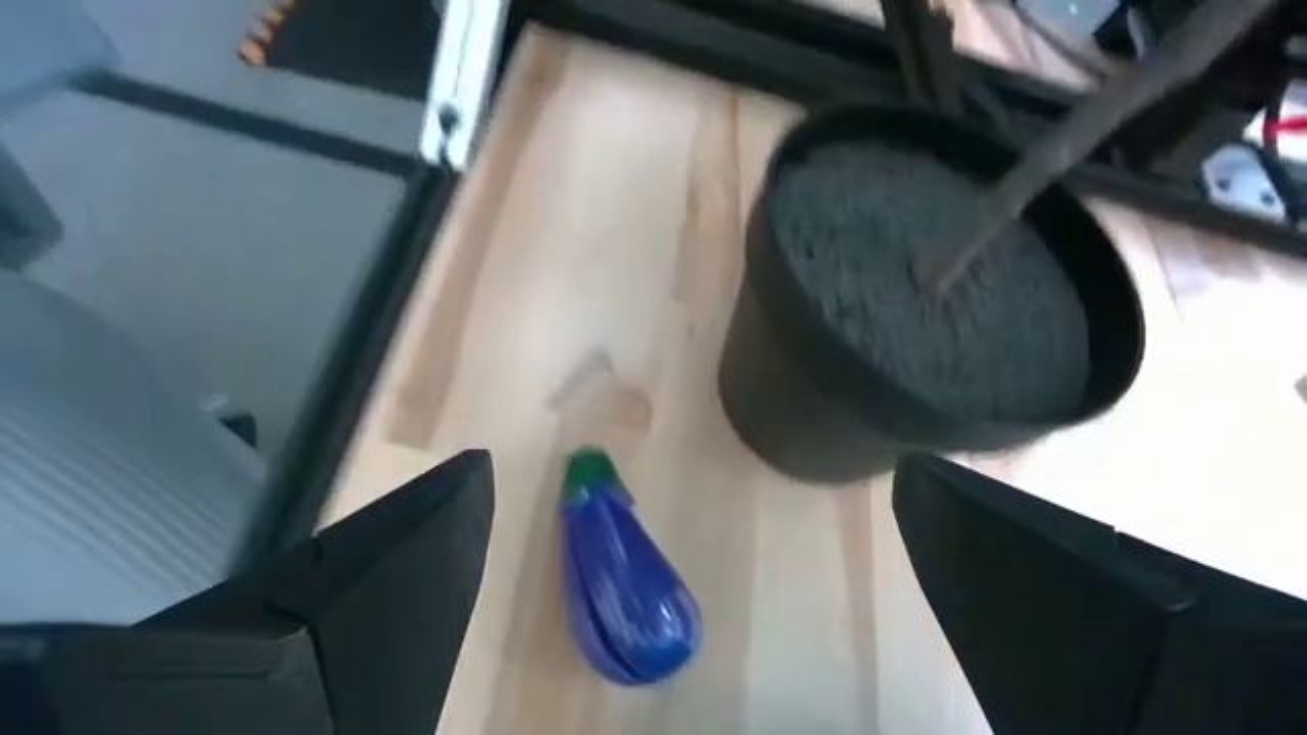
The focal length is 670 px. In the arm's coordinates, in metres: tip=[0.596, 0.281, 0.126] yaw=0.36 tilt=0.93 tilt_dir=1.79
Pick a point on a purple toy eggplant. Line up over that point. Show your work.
Purple toy eggplant: pixel (623, 582)
Going straight down, the gripper lands at: (622, 606)
Error right in the image ≈ 0.000 m
Error up in the image ≈ 0.006 m
Image right, in the arm's axes = (cos(yaw), sin(yaw)) = (cos(0.36), sin(0.36)) = (0.936, 0.352)
Image up, in the arm's axes = (-sin(yaw), cos(yaw)) = (-0.352, 0.936)
Move = error right * image right + error up * image up = 0.000 * (0.936, 0.352) + 0.006 * (-0.352, 0.936) = (-0.002, 0.006) m
New position = tip + move = (0.596, 0.281) + (-0.002, 0.006) = (0.594, 0.287) m
Length of the move = sqrt((-0.002)^2 + 0.006^2) = 0.006 m
Lined up before the move (within 0.02 m)? 0.006 < 0.02, so yes
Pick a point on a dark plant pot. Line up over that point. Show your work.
Dark plant pot: pixel (930, 329)
Going straight down, the gripper lands at: (622, 606)
Error right in the image ≈ 0.077 m
Error up in the image ≈ 0.065 m
Image right, in the arm's axes = (cos(yaw), sin(yaw)) = (cos(0.36), sin(0.36)) = (0.936, 0.352)
Image up, in the arm's axes = (-sin(yaw), cos(yaw)) = (-0.352, 0.936)
Move = error right * image right + error up * image up = 0.077 * (0.936, 0.352) + 0.065 * (-0.352, 0.936) = (0.049, 0.088) m
New position = tip + move = (0.596, 0.281) + (0.049, 0.088) = (0.645, 0.369) m
Length of the move = sqrt(0.049^2 + 0.088^2) = 0.101 m
Lined up before the move (within 0.02 m)? 0.101 >= 0.02, so no
